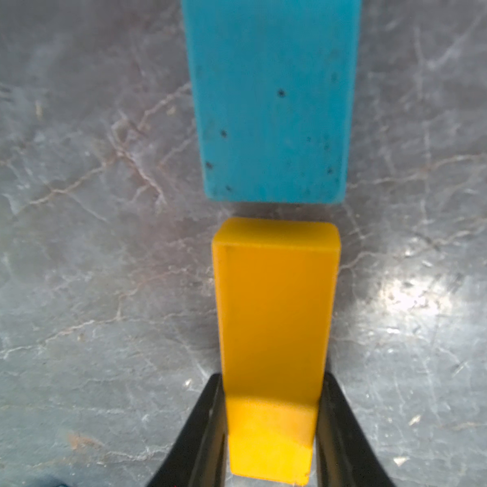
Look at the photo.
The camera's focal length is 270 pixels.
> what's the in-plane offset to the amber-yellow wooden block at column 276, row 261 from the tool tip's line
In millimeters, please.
1 millimeter to the right; 55 millimeters up
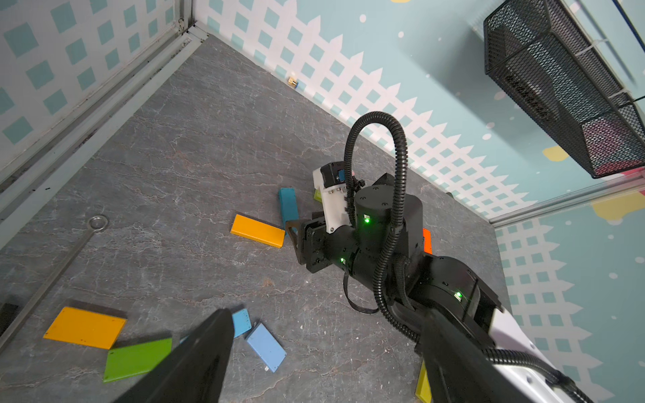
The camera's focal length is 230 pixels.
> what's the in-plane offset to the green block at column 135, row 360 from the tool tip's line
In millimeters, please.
221 millimeters to the left; 191 millimeters down
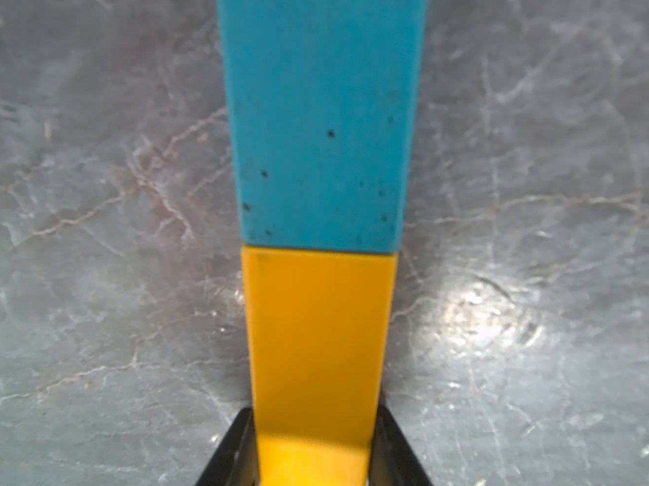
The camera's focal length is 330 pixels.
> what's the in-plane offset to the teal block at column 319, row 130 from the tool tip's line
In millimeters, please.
1 millimeter to the right; 79 millimeters up
